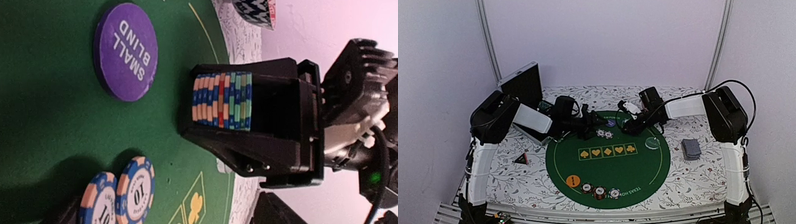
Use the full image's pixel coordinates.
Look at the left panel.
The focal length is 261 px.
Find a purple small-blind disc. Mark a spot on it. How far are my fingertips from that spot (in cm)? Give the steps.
Where the fingertips would meet: pixel (172, 207), depth ~ 9.4 cm
Purple small-blind disc: pixel (127, 50), depth ~ 11.8 cm
Ahead = object depth - fingertip depth = 11.8 - 9.4 = 2.4 cm
Right of the fingertips ~ -2.1 cm
Down from the fingertips ~ -6.3 cm
Distance = sqrt(ahead**2 + right**2 + down**2) = sqrt(2.4**2 + (-2.1)**2 + (-6.3)**2) = 7.1 cm
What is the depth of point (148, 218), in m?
0.14
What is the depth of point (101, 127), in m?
0.11
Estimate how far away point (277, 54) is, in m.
0.64
